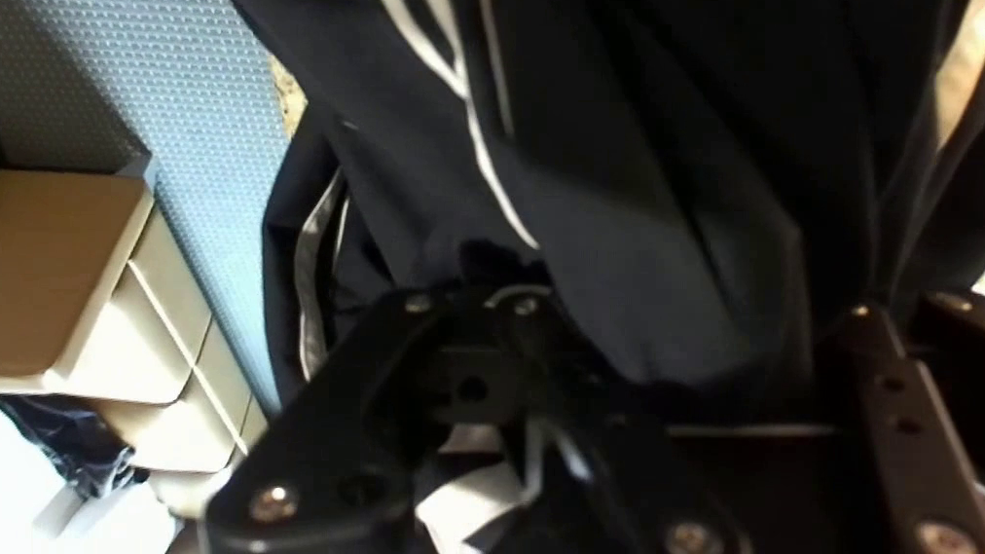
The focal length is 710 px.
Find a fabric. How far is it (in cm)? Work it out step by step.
Pixel: (54, 421)
Endpoints: (46, 458), (94, 410)
Size in the image = sqrt((94 - 46)**2 + (458 - 410)**2) = 68 px
Real size ~ 25.5 cm
Distance from the camera = focal length * real size / size in the image = 710 * 25.5 / 68 = 266.2 cm
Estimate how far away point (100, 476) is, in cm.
277.5
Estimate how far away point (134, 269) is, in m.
2.21
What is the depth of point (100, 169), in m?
2.20
